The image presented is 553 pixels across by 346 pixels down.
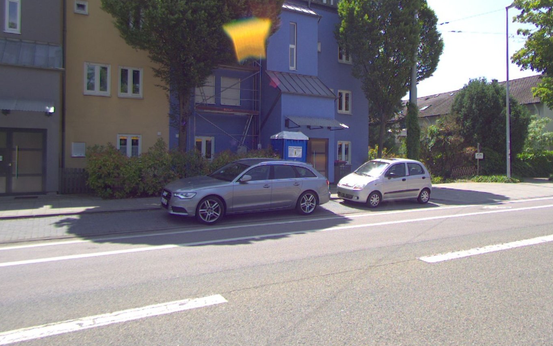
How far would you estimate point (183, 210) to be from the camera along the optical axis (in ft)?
31.7

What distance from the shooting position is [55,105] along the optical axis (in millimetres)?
13188

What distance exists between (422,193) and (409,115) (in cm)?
651

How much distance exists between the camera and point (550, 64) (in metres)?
26.9

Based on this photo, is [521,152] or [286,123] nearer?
[286,123]

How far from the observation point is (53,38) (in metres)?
14.3

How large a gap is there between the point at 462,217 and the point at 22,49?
14.4 metres

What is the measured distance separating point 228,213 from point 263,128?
8.21 meters

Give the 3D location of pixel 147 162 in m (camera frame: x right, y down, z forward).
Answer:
(-4.20, -0.35, 13.17)

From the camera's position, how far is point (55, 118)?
13.2 meters

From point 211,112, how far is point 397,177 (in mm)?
9115

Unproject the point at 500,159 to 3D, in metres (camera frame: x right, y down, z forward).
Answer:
(14.98, -0.86, 26.32)

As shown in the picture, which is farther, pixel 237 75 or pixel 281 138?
pixel 237 75

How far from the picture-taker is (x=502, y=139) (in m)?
26.0

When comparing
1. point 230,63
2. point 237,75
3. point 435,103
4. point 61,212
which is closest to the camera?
point 61,212

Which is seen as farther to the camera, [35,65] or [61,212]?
[35,65]

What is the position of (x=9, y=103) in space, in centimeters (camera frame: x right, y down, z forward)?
(-819, -206, 1238)

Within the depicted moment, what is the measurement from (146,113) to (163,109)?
0.73 meters

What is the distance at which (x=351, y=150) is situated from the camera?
22391mm

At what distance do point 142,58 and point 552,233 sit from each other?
1540 cm

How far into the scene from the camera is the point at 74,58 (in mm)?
15585

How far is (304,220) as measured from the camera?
9.94m

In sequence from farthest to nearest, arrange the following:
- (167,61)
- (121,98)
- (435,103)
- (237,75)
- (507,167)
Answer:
(435,103), (507,167), (237,75), (121,98), (167,61)
